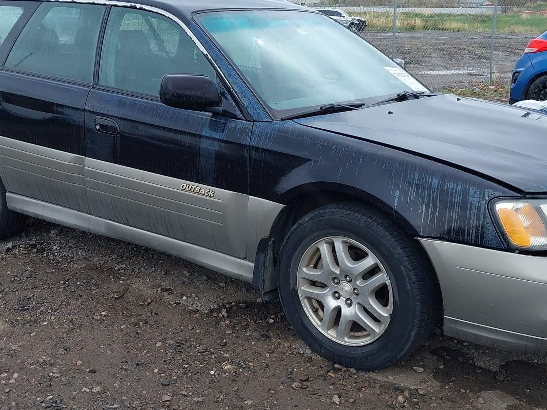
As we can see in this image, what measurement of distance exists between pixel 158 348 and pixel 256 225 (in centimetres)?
78

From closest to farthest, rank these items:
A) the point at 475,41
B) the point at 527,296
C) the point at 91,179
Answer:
the point at 527,296, the point at 91,179, the point at 475,41

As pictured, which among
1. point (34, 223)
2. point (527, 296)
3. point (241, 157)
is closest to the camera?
point (527, 296)

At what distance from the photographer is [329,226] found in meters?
3.17

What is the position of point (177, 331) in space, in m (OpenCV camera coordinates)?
(-0.50, 0.66, 3.72)

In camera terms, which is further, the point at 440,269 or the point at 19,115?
the point at 19,115

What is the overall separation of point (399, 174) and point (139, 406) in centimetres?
148

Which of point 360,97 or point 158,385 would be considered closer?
point 158,385

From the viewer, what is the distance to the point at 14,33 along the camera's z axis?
4.51 metres

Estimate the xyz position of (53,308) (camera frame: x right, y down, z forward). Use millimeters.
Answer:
(-1215, 574, 4000)

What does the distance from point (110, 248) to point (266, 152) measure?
1.92 meters

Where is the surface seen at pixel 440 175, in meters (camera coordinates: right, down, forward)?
(0.70, -0.12, 2.93)

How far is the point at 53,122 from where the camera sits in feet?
13.6

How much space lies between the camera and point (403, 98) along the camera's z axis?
13.3ft

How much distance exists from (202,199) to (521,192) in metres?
1.56

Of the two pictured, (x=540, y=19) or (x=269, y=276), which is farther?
(x=540, y=19)

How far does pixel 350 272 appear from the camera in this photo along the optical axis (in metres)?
3.17

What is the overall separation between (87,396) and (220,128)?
1.38 metres

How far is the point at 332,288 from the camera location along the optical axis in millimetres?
3265

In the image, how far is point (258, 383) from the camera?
3235 mm

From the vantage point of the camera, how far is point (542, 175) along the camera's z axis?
2.92 metres

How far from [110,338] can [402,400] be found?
1.51 m

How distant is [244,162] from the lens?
3.42m
